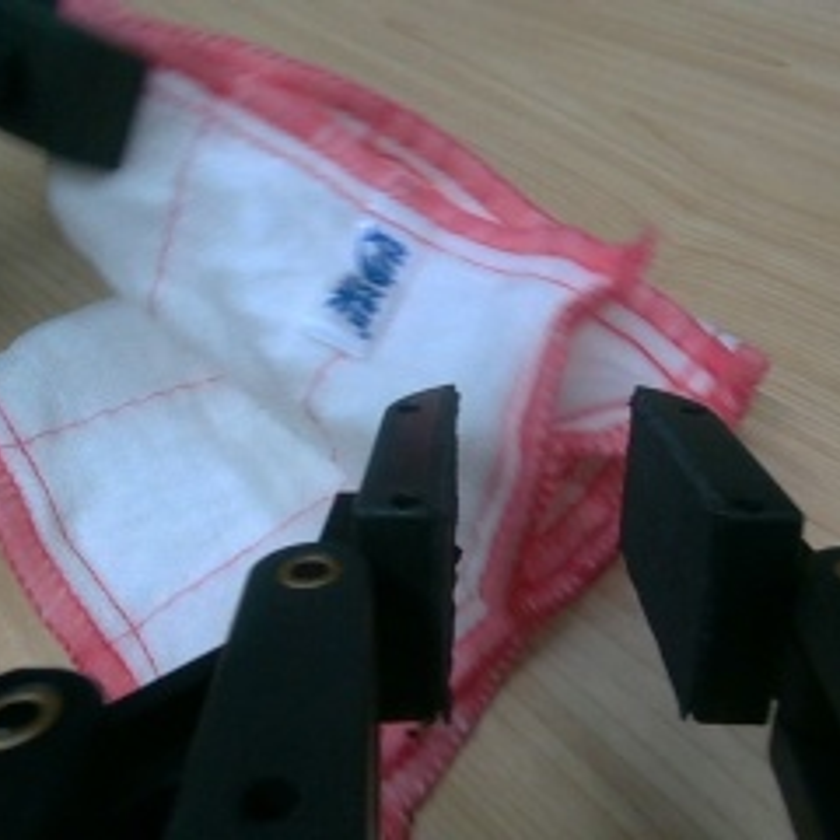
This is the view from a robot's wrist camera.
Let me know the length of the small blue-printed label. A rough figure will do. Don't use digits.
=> Twenty-two millimetres
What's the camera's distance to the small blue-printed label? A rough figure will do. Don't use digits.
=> One hundred forty-five millimetres
